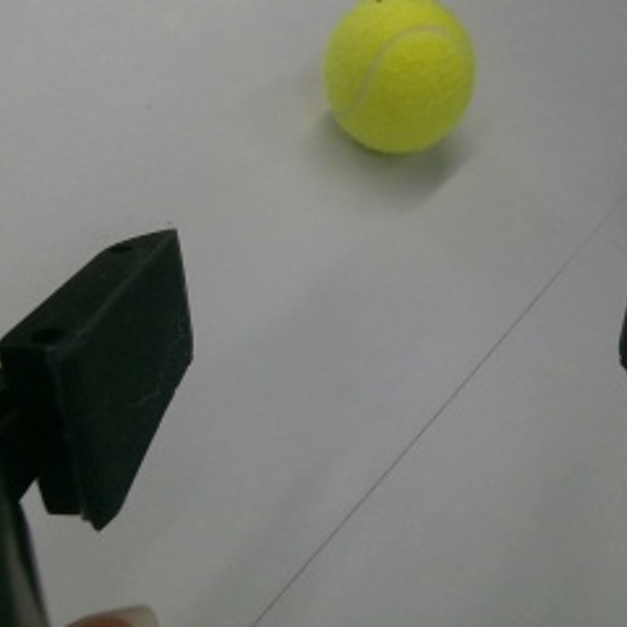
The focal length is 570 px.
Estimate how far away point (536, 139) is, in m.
0.30
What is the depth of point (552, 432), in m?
0.21
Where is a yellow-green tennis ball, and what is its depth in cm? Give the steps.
Pixel: (401, 58)
Endpoints: (325, 77), (474, 77)
Size in the image = 474 - 325 = 149 px
True size ≈ 6.2 cm
Depth = focal length × true size / size in the image = 570 × 6.2 / 149 = 23.7 cm
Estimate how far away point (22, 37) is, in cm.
26.9
